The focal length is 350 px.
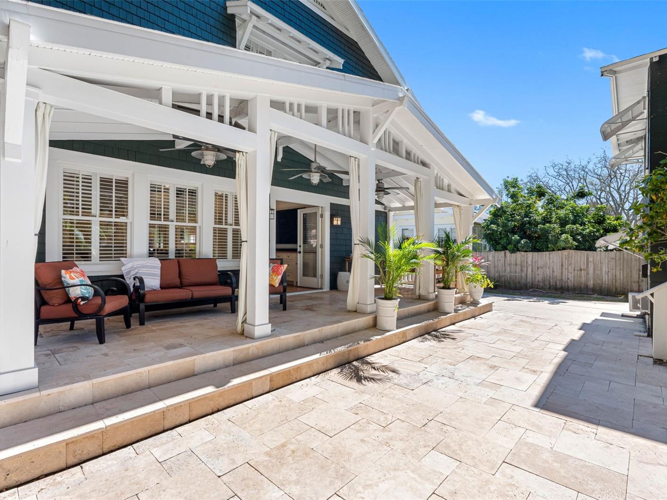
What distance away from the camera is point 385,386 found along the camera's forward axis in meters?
3.47

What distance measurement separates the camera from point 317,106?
4785mm

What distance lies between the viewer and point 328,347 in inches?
163

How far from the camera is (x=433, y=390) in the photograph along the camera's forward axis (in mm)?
3393

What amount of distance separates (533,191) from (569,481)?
557 inches

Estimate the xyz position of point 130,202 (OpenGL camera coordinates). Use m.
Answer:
(-3.13, 0.73, -5.24)

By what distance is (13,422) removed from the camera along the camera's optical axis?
2222 millimetres

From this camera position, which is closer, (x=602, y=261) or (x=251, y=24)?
(x=251, y=24)

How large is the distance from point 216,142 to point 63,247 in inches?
114

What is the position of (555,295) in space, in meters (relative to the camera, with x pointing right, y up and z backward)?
(7.06, -1.46, -11.20)

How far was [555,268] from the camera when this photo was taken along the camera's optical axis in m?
11.7

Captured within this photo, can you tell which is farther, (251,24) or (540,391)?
(251,24)

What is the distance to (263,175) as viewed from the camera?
392cm

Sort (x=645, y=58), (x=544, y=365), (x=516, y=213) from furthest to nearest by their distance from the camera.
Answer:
(x=516, y=213) → (x=645, y=58) → (x=544, y=365)

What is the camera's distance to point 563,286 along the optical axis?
11.6 meters

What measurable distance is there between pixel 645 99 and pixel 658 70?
1194 millimetres

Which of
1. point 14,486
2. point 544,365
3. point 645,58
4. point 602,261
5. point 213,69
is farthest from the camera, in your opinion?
point 602,261

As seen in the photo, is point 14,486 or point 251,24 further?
point 251,24

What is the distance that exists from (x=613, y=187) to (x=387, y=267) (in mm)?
18818

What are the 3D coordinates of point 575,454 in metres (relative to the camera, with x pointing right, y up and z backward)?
(1.62, -1.37, -2.37)

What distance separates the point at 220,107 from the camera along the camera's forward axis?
450 centimetres

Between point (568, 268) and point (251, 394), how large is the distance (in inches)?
468

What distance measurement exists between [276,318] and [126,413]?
255cm
